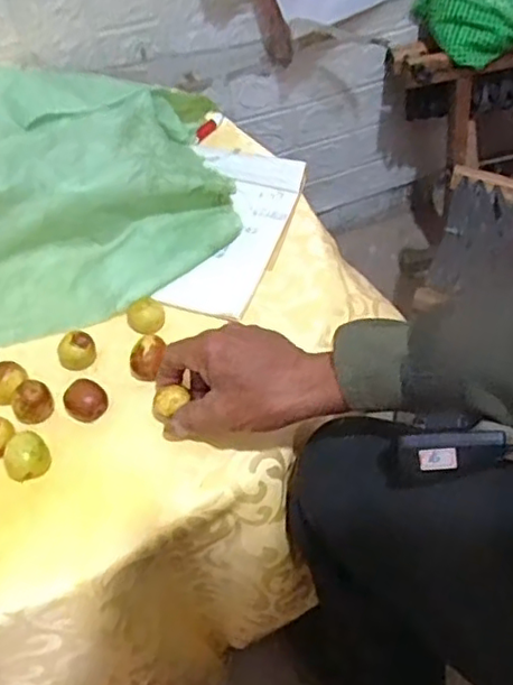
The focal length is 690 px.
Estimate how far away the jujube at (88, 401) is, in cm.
52.8
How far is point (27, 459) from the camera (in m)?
0.48
